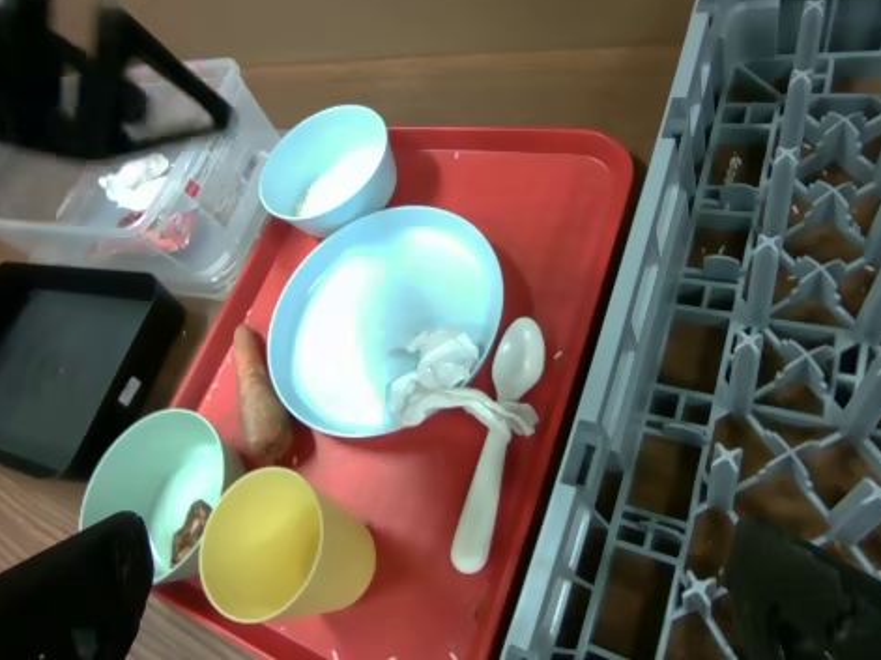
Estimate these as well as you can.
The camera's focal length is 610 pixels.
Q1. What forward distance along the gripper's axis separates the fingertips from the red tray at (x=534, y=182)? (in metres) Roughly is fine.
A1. 0.40 m

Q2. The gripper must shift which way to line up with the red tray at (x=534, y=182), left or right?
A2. right

